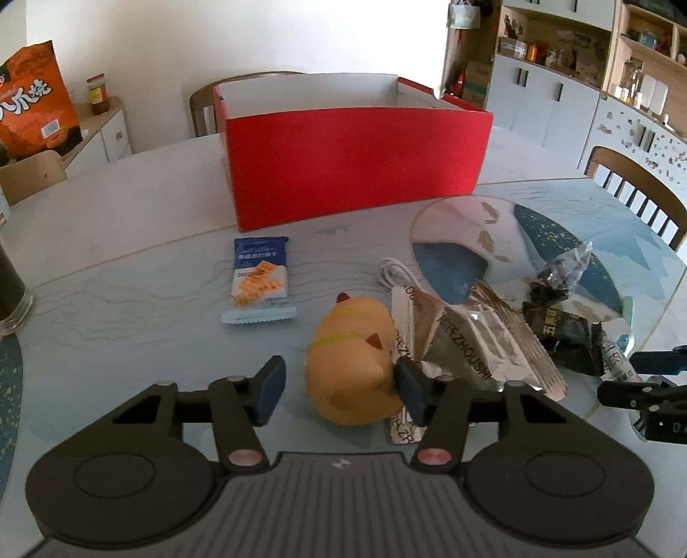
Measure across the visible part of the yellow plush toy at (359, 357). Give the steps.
Actual size ≈ 3.9 cm
Opposite edges: (306, 362), (390, 355)
Size in the image = √((390 - 306)² + (362 - 355)²) = 84 px
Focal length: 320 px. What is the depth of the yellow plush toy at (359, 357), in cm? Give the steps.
Depth = focal length × actual size / size in the image = 320 × 3.9 / 84 = 14.9 cm
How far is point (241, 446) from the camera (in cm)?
6.4
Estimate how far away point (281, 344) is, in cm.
20.1
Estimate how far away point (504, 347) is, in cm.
16.8
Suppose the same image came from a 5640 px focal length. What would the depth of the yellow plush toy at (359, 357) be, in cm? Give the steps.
Depth = focal length × actual size / size in the image = 5640 × 3.9 / 84 = 261.9 cm
